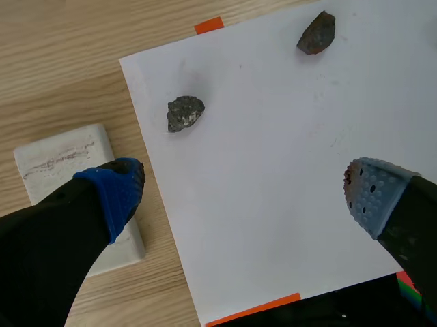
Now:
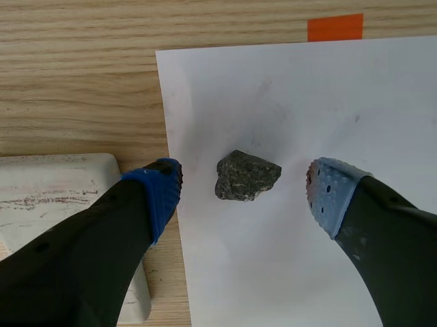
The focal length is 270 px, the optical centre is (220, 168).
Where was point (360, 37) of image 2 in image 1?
[223, 26]
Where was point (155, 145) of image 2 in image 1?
[128, 114]
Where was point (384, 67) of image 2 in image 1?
[243, 37]
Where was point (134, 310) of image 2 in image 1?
[130, 247]
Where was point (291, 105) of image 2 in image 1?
[201, 69]
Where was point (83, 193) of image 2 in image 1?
[85, 147]
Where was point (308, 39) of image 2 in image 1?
[197, 33]
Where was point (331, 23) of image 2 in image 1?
[206, 23]
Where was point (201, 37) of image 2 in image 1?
[141, 46]
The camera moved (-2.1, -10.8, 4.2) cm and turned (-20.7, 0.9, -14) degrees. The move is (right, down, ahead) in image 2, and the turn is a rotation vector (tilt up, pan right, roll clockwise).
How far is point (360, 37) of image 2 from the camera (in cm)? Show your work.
Match in image 1: (223, 26)
Lens distortion: small
Corrected for the turn = (223, 26) rotated by (20.7, -0.9, 14) degrees = (279, -128)
Parallax in y = -128 − 37 = -165 px
Pixels from centre = -128 − 168 = -296 px
Depth = (focal length × move down − pixels from centre × move ahead) ÷ parallax = (270 × (-10.8) − (-296) × 4.2) ÷ (-165) = (-2916 − (-1243.2)) ÷ (-165) = -1672.8 ÷ (-165) = 10.1 cm
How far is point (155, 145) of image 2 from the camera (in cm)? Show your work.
Match in image 1: (128, 114)
Lens distortion: small
Corrected for the turn = (128, 114) rotated by (20.7, -0.9, 14) degrees = (139, -28)
Parallax in y = -28 − 145 = -173 px
Pixels from centre = -28 − 168 = -196 px
Depth = (focal length × move down − pixels from centre × move ahead) ÷ parallax = (270 × (-10.8) − (-196) × 4.2) ÷ (-173) = (-2916 − (-823.2)) ÷ (-173) = -2092.8 ÷ (-173) = 12.1 cm
